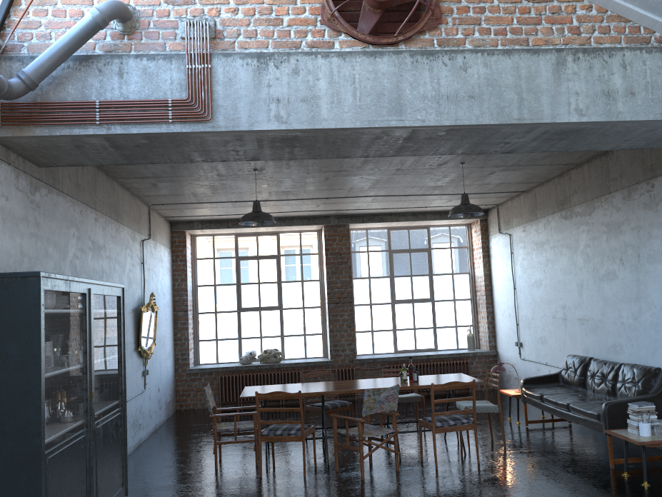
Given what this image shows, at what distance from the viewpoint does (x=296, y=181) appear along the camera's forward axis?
9.78 m

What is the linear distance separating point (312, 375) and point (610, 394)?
416 centimetres

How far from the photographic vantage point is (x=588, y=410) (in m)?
7.41

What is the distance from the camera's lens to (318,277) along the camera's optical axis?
1429 centimetres

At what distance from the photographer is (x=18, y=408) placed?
4.38 m

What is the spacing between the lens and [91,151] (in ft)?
18.6

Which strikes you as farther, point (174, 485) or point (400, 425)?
point (400, 425)

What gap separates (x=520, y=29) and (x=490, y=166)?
3910mm

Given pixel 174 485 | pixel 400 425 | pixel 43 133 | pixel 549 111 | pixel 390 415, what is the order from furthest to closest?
pixel 390 415, pixel 400 425, pixel 174 485, pixel 549 111, pixel 43 133

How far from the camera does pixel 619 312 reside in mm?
8544

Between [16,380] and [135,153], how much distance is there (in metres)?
2.28

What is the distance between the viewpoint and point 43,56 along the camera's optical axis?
4928 mm

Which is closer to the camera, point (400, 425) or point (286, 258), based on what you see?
point (400, 425)

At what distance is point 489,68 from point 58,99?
3.60m

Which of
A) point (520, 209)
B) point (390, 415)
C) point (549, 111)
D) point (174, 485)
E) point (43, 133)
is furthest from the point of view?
point (520, 209)

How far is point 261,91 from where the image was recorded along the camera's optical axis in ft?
17.3

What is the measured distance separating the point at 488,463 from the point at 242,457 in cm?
322

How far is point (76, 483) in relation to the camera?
5104mm

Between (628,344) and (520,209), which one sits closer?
(628,344)

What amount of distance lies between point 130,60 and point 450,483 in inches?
206

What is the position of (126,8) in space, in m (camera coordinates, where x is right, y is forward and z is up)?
(-1.66, 5.17, 1.96)

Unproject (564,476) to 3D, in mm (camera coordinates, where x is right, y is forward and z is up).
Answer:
(2509, 6784, -2451)

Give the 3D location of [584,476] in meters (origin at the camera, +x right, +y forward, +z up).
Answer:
(2.71, 6.74, -2.44)
